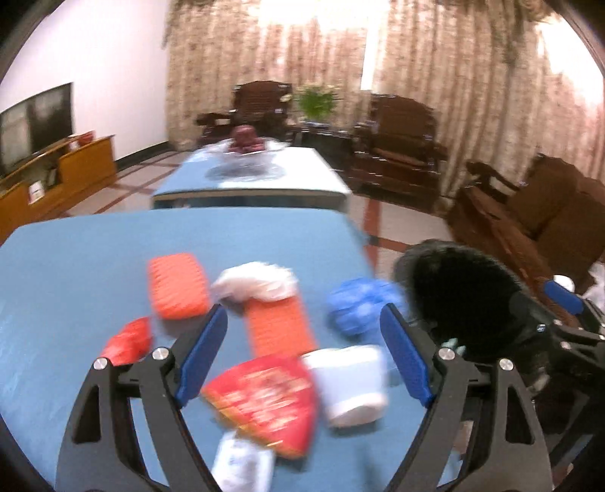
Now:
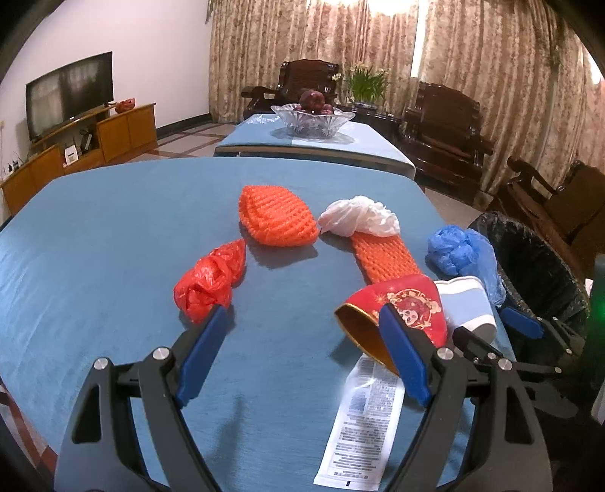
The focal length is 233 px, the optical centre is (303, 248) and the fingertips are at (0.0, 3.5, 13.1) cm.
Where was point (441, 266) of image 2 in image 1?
[340, 326]
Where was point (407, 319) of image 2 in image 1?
[268, 397]
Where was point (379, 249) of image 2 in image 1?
[270, 314]
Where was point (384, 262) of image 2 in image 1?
[272, 329]
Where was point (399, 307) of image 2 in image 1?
[262, 386]
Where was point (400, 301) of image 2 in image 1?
[264, 379]
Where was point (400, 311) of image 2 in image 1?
[262, 390]
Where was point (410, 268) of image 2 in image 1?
[298, 334]
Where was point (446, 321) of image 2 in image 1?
[317, 398]
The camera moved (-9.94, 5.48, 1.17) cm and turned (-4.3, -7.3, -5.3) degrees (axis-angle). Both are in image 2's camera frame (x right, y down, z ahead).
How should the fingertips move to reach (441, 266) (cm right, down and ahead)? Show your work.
Same point in image 1: (340, 326)
Lens distortion: too large to triangulate
Estimated depth: about 24.7 cm
Right of the camera: about 16.6 cm
Down from the camera: about 2.1 cm
From the fingertips = (right, down, depth) - fingertips = (16.6, 2.1, 24.7) - (0.0, 3.5, 13.1) = (16.6, -1.4, 11.6) cm
If I closed now, would that point be between the fingertips? no
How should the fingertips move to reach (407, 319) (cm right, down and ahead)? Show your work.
Same point in image 1: (268, 397)
Lens distortion: too large to triangulate
Estimated depth: about 16.1 cm
Right of the camera: about 8.0 cm
Down from the camera: about 5.5 cm
From the fingertips = (right, down, depth) - fingertips = (8.0, 5.5, 16.1) - (0.0, 3.5, 13.1) = (8.0, 2.0, 3.0) cm
If I closed now, would that point be between the fingertips? no
